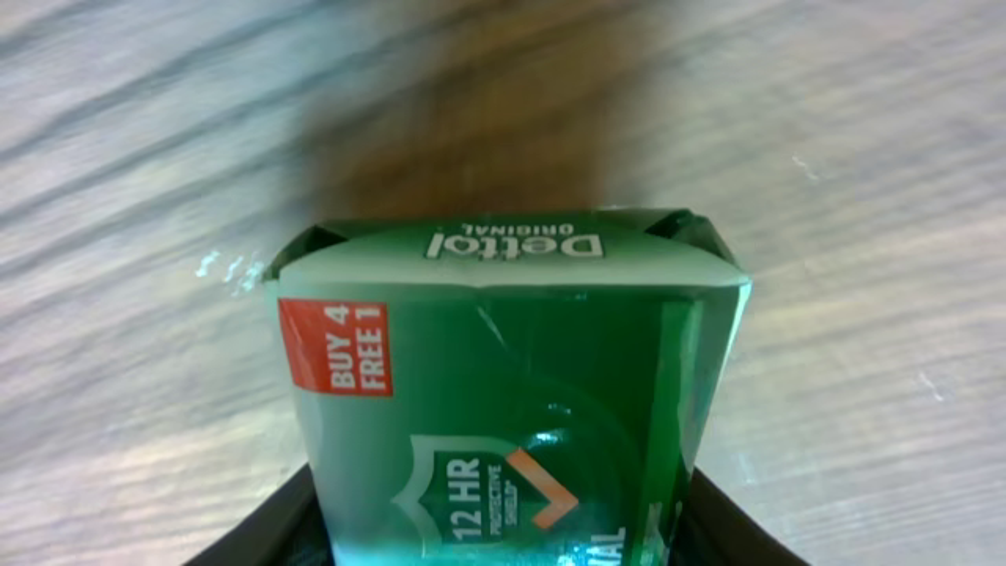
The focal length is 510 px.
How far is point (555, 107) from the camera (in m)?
0.096
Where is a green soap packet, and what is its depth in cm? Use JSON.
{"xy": [508, 340], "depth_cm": 5.7}
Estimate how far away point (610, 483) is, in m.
0.065
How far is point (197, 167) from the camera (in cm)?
9.8
